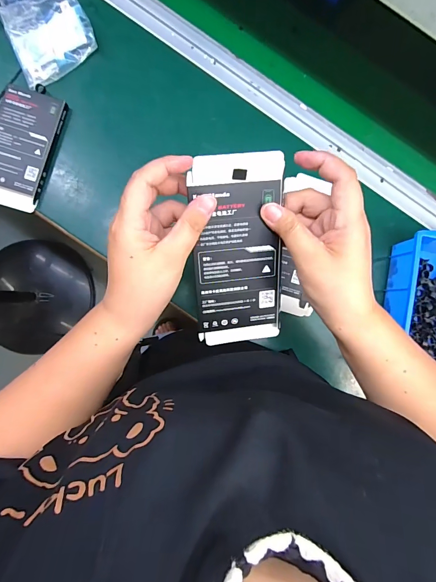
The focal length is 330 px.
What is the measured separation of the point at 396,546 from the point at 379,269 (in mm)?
392

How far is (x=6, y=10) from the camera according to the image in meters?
0.411

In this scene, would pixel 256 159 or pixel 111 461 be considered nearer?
pixel 111 461

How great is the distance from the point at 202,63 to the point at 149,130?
120 mm

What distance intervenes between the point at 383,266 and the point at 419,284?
0.051 metres

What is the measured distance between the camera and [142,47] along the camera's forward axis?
1.446ft

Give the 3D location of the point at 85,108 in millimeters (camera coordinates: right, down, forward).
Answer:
(-176, -244, 430)

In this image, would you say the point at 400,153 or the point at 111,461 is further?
the point at 400,153

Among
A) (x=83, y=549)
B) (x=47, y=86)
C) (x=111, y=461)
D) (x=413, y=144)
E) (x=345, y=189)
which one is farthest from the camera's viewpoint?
(x=413, y=144)

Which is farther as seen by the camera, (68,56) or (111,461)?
(68,56)

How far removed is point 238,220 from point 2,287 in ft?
4.148

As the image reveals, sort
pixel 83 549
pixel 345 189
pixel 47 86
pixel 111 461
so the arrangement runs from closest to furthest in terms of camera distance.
pixel 83 549 → pixel 111 461 → pixel 345 189 → pixel 47 86

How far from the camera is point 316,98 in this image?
1.581ft

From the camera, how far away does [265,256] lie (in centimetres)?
28.9

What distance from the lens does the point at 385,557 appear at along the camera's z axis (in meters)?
0.142

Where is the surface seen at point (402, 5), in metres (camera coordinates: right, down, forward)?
(0.163, -0.255, 0.293)

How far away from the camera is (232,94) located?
0.453 m

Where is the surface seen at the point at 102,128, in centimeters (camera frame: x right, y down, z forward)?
(-15.6, -22.0, 43.5)

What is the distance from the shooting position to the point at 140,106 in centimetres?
43.7

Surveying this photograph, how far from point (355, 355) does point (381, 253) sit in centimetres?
25.2

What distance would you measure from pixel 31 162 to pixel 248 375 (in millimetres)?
377

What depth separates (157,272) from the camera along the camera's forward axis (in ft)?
0.817

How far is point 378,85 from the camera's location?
483 millimetres
